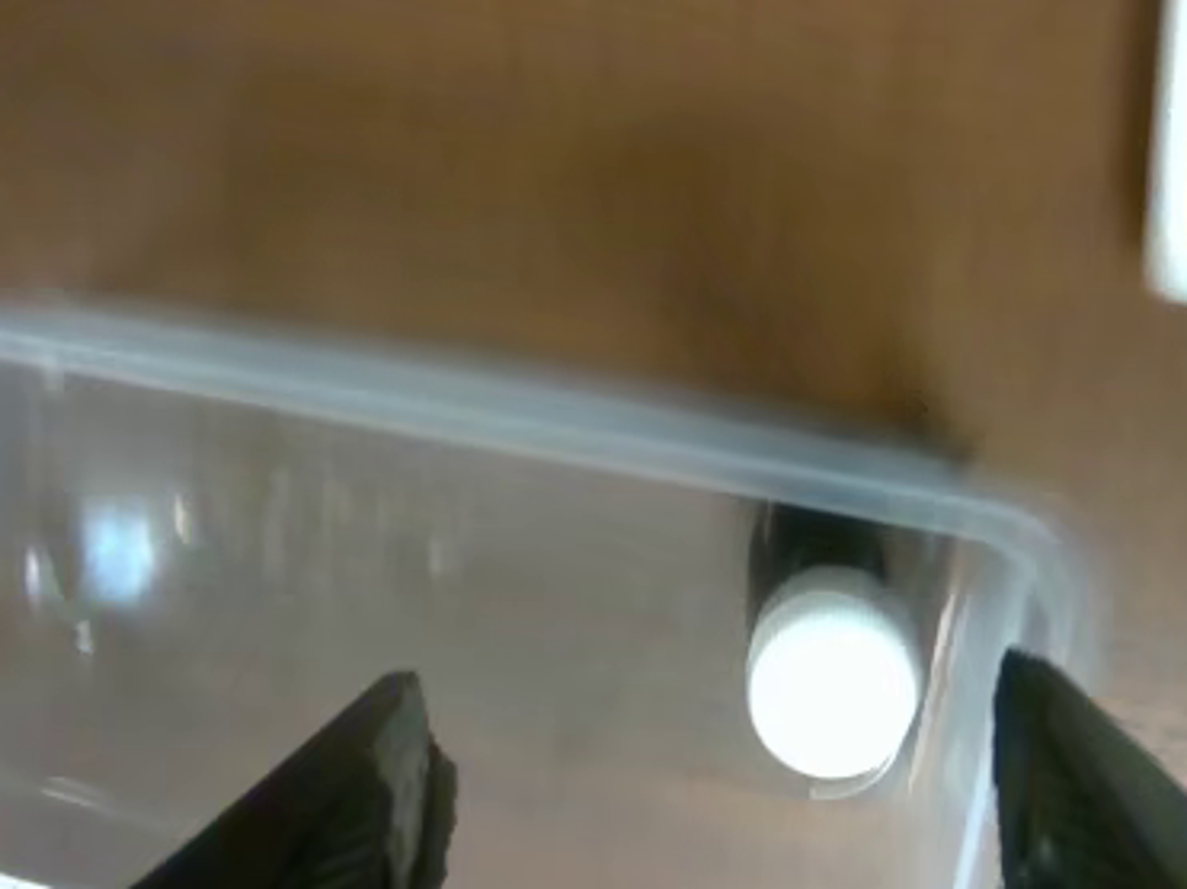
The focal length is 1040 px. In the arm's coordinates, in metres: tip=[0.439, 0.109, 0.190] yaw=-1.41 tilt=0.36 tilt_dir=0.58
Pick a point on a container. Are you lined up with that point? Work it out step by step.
Container: at (119, 526)
Spot straight below the gripper: (780, 400)
Error right in the picture ≈ -0.211 m
Error up in the picture ≈ -0.047 m
Picture right, in the arm's axes = (cos(yaw), sin(yaw)) = (cos(-1.41), sin(-1.41)) = (0.160, -0.987)
Picture up, in the arm's axes = (-sin(yaw), cos(yaw)) = (0.987, 0.160)
Move = error right * picture right + error up * picture up = -0.211 * (0.160, -0.987) + (-0.047) * (0.987, 0.160) = (-0.080, 0.201) m
Goal = tip + move = (0.439, 0.109) + (-0.080, 0.201) = (0.359, 0.310) m
Length of the move = sqrt((-0.080)^2 + 0.201^2) = 0.216 m
Lined up (within 0.02 m)? 0.216 >= 0.02, so no
